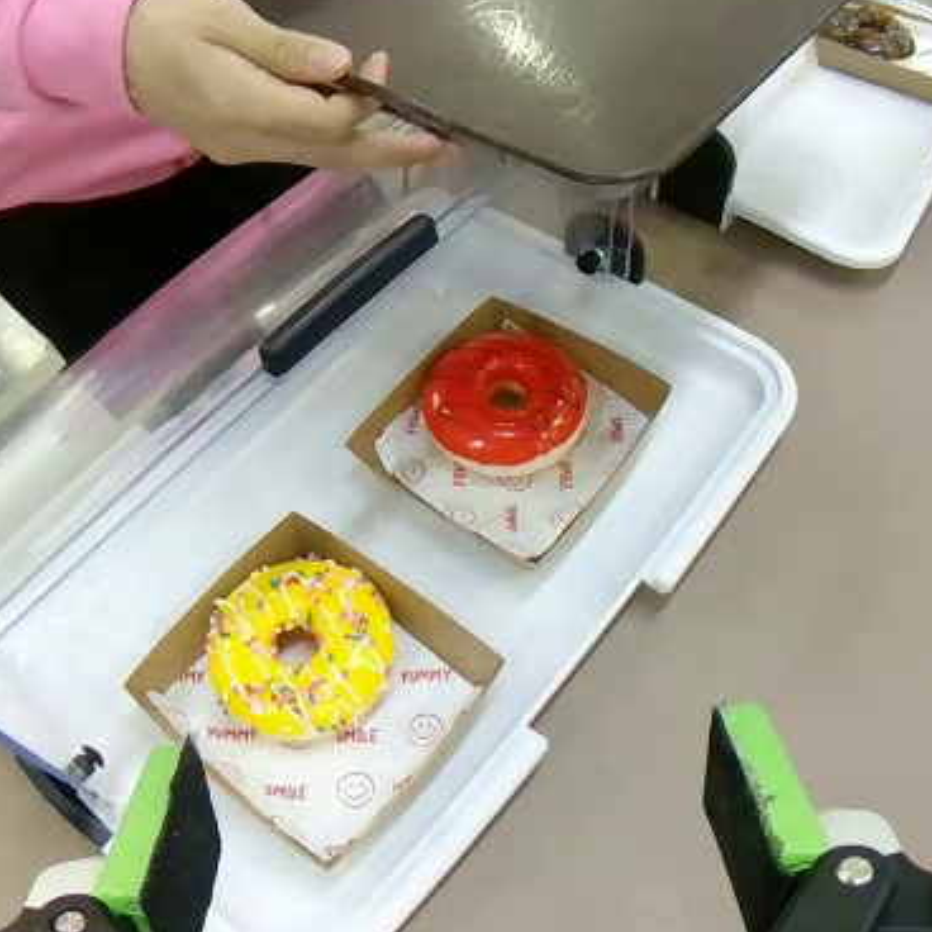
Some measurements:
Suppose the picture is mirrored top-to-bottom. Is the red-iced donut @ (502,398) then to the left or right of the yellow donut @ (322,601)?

Right.

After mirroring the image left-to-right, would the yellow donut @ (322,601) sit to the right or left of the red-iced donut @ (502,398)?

Right.

